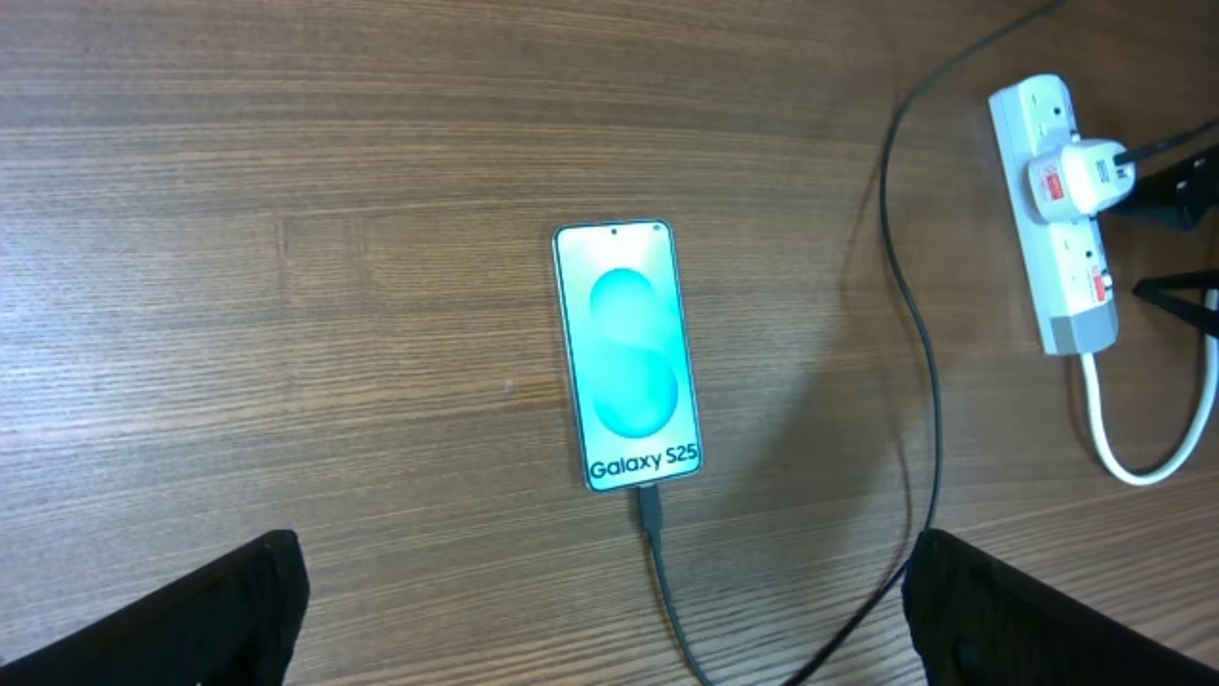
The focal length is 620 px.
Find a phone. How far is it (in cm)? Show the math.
Location: (616, 258)
Edge pixels: (609, 224), (645, 483)
Size in the image = sqrt((645 - 609)^2 + (483 - 224)^2) = 261 px
Physical size: about 14.5 cm
Depth = focal length * physical size / size in the image = 620 * 14.5 / 261 = 34.4 cm
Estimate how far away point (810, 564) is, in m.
0.39
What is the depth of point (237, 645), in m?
0.08
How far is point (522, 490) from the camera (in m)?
0.33
